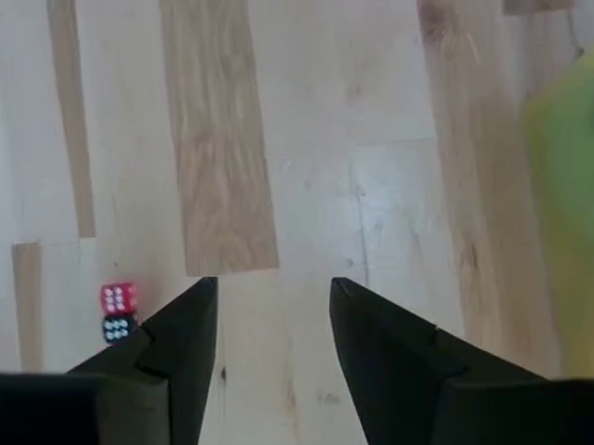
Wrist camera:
The width across the tiny red die at (119, 292) works out to 16 millimetres.
The range from the camera to the tiny red die at (119, 292) is 189 millimetres.
